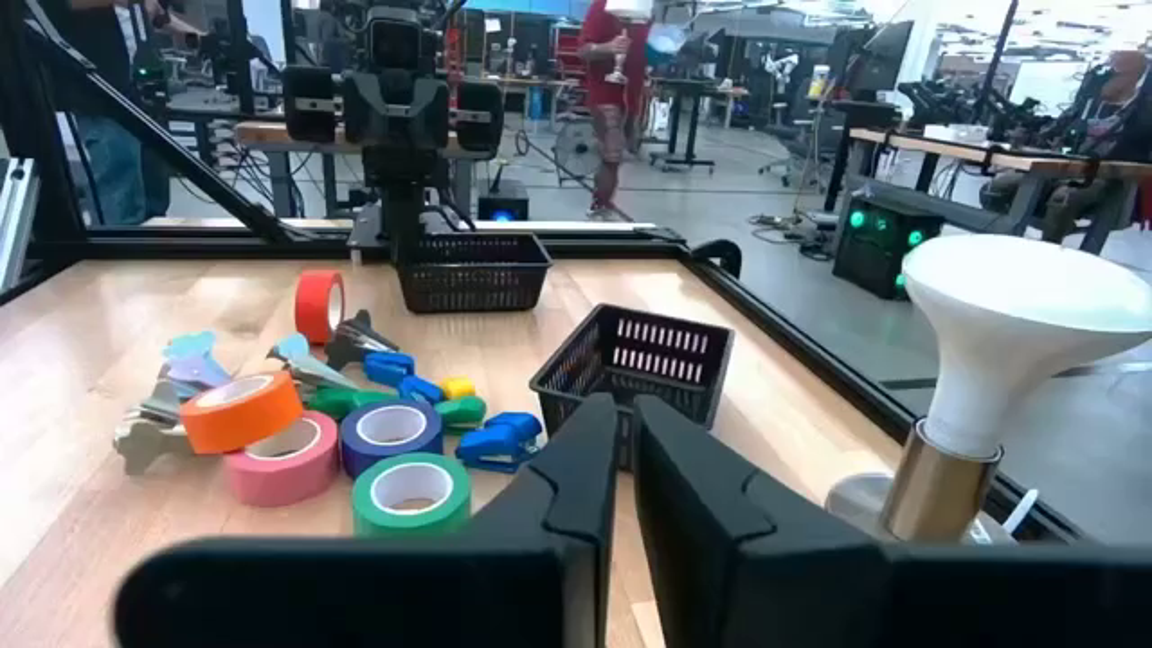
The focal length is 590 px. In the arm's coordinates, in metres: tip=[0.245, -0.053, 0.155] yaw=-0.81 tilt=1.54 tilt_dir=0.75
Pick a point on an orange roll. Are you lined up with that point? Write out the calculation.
Orange roll: at (238, 407)
Going straight down, the gripper lands: below the picture
Gap right in the picture ≈ -0.188 m
Gap up in the picture ≈ 0.185 m
Picture right, in the arm's axes = (cos(yaw), sin(yaw)) = (cos(-0.81), sin(-0.81)) = (0.689, -0.724)
Picture up, in the arm's axes = (-sin(yaw), cos(yaw)) = (0.724, 0.689)
Move = gap right × picture right + gap up × picture up = -0.188 × (0.689, -0.724) + 0.185 × (0.724, 0.689) = (0.004, 0.264) m
New position = tip + move = (0.245, -0.053) + (0.004, 0.264) = (0.249, 0.211) m
Distance to move = √(0.004² + 0.264²) = 0.264 m
Lined up (within 0.02 m)? 0.264 ≥ 0.02, so no
